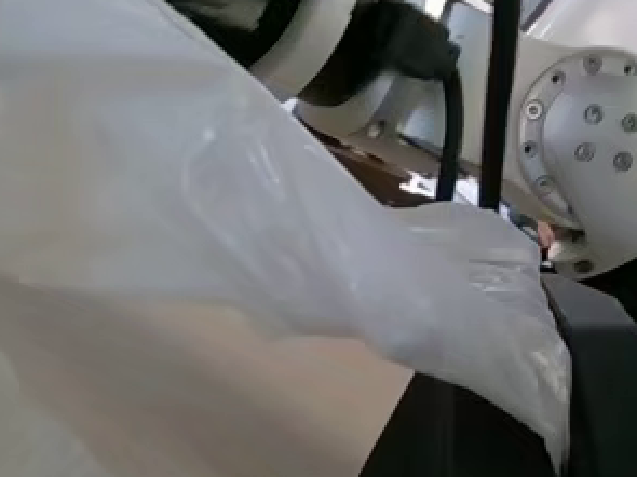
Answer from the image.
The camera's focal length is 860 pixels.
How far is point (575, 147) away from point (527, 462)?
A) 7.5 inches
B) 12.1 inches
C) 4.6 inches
A
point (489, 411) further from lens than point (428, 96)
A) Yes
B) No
B
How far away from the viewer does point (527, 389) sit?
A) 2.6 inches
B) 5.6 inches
A
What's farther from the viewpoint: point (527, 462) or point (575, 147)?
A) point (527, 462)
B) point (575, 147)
B
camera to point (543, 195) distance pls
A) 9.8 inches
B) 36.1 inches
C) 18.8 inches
A
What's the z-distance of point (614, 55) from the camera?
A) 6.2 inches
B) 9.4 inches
B
